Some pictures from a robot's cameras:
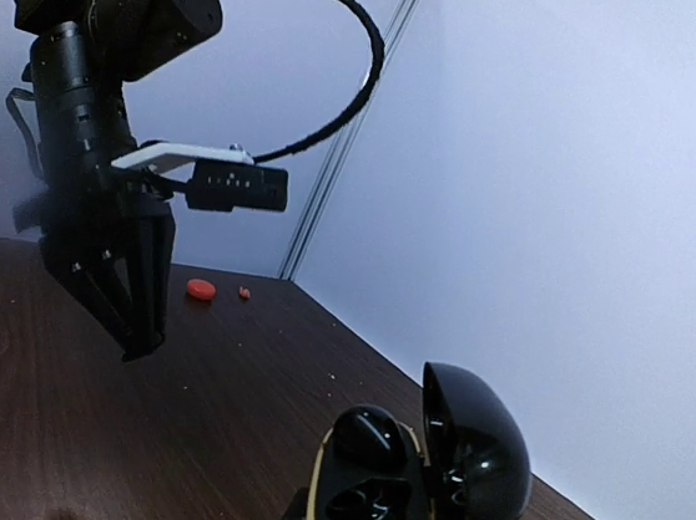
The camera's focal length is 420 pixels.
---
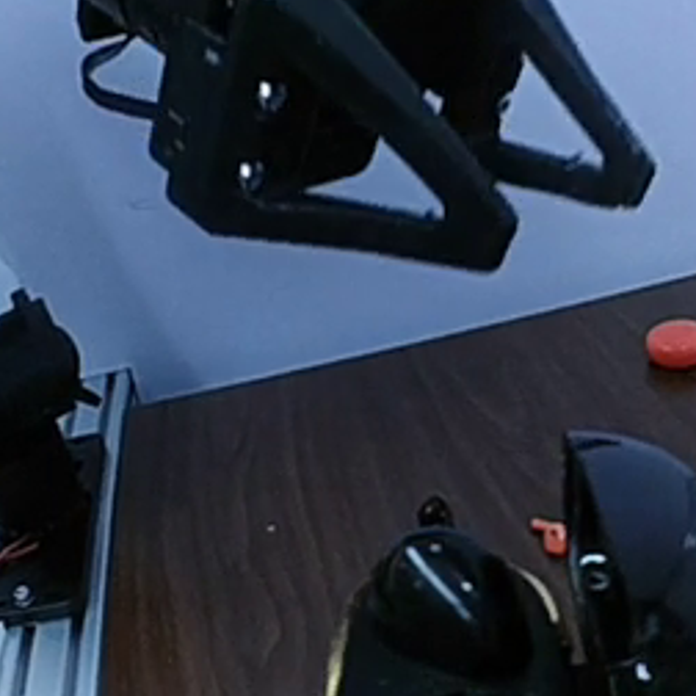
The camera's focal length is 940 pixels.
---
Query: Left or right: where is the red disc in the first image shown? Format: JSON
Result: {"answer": "left"}
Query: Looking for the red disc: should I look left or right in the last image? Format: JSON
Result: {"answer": "right"}
